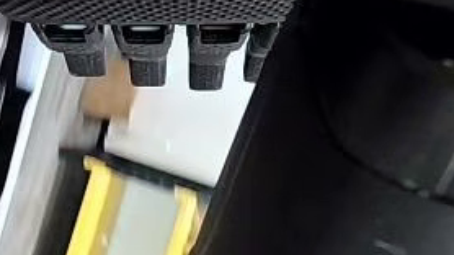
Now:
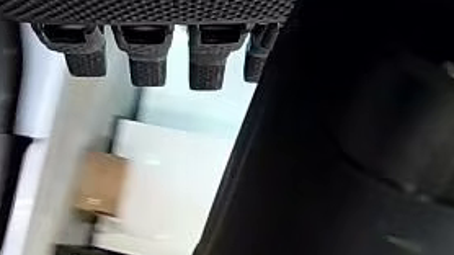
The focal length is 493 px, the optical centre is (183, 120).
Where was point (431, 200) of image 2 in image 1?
on the gripper
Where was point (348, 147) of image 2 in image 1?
on the gripper
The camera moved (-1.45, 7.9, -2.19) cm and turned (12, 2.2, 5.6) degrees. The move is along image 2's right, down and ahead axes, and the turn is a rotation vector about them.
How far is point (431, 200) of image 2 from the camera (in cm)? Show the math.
In image 1: it moves with the camera, so can't triangulate
Depth: about 6.3 cm
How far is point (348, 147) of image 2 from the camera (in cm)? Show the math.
In image 1: it moves with the camera, so can't triangulate
Depth: about 6.5 cm
